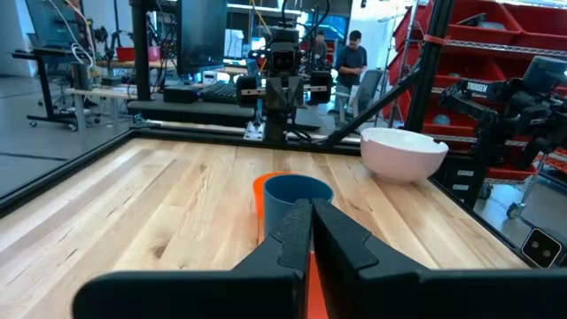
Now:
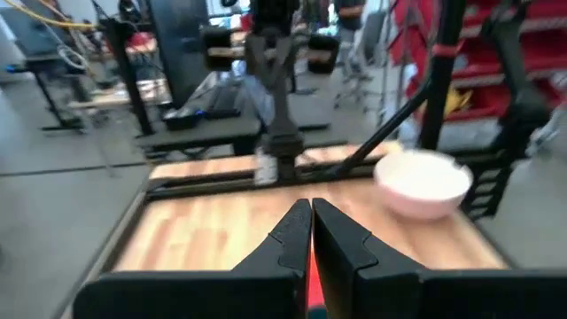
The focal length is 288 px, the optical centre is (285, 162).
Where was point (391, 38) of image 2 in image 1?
[384, 94]
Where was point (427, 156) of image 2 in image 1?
[409, 132]
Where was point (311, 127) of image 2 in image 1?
[303, 126]
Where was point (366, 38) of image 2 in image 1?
[361, 92]
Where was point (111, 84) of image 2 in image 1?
[112, 82]
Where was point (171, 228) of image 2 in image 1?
[151, 155]
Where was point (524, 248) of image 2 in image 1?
hidden
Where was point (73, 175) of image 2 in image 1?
[48, 163]
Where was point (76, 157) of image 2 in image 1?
[56, 148]
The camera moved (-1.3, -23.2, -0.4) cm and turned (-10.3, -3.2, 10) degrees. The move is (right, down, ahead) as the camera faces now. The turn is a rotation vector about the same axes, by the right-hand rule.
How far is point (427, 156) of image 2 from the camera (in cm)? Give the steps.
Match in image 1: (409, 132)
Lens distortion: small
Without the rotation = (409, 132) rotated by (10.3, 3.2, -10) degrees = (422, 52)
Parallax in y = 52 − 156 = -104 px
Pixels from centre = 52 − 162 = -110 px
Depth = (focal length × move down − pixels from centre × move ahead) ÷ parallax = (288 × (-23.2) − (-110) × (-0.4)) ÷ (-104) = (-6681.6 − 44) ÷ (-104) = -6725.6 ÷ (-104) = 64.7 cm
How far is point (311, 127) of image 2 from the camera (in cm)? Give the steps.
Match in image 1: (303, 126)
Lens distortion: small
Without the rotation = (303, 126) rotated by (10.3, 3.2, -10) degrees = (309, 67)
Parallax in y = 67 − 127 = -60 px
Pixels from centre = 67 − 162 = -95 px
Depth = (focal length × move down − pixels from centre × move ahead) ÷ parallax = (288 × (-23.2) − (-95) × (-0.4)) ÷ (-60) = (-6681.6 − 38) ÷ (-60) = -6719.6 ÷ (-60) = 112.0 cm
